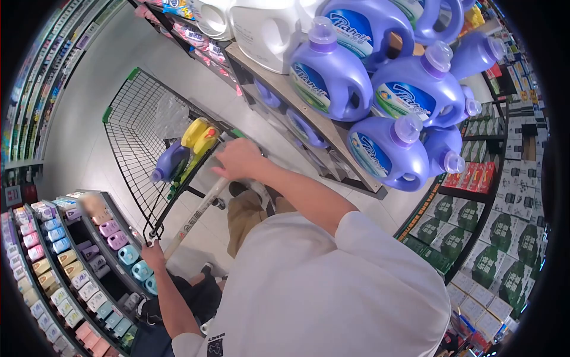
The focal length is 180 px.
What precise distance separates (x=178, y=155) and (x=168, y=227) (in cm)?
118.8

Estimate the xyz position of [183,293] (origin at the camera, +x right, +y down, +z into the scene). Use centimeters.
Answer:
(-60.1, 70.5, 89.5)

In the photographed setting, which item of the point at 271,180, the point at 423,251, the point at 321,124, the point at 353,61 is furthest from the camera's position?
the point at 423,251

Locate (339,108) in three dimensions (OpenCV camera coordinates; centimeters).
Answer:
(16.2, -19.2, 42.8)

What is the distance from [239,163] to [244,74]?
625 millimetres

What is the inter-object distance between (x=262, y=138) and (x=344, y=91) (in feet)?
3.51

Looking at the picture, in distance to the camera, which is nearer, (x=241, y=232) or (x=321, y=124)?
(x=321, y=124)

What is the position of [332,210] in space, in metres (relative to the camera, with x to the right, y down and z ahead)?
(0.111, 0.054, 0.354)

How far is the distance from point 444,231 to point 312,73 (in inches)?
62.10

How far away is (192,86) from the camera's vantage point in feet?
5.24

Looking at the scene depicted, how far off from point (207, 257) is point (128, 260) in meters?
0.86

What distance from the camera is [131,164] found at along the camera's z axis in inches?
26.74

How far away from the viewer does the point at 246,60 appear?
0.50 metres

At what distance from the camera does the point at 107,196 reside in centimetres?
147.3

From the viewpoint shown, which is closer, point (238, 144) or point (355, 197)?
point (238, 144)

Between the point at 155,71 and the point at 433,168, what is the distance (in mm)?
2241

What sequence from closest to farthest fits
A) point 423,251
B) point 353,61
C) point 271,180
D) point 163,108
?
point 353,61 → point 271,180 → point 163,108 → point 423,251

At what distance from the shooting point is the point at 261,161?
41.7 cm

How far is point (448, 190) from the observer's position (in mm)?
1220

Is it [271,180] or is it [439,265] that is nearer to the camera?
[271,180]

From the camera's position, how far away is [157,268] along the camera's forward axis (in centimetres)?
42.5

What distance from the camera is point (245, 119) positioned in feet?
4.42

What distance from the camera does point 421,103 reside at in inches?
10.74
